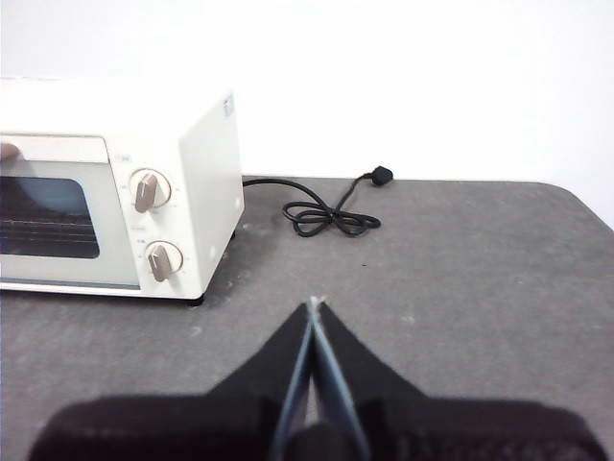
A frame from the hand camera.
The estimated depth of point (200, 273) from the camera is 0.435 metres.
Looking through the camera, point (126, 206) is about 0.394 metres away.
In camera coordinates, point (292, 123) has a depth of 0.755 metres.
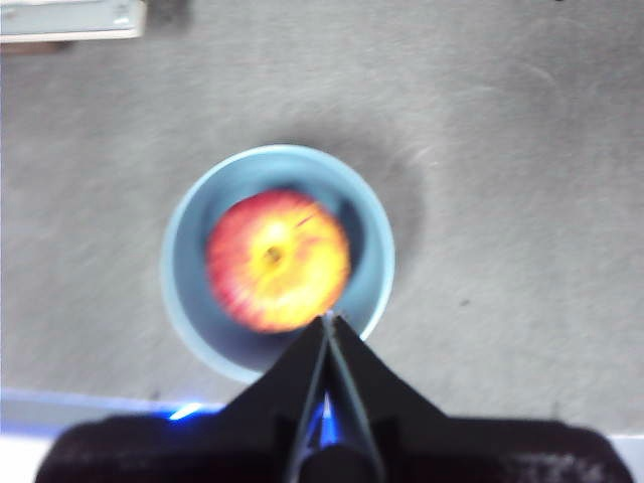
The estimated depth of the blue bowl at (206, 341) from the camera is 0.238 metres.
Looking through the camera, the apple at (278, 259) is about 0.227 metres away.
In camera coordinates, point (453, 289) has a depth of 0.274 metres.
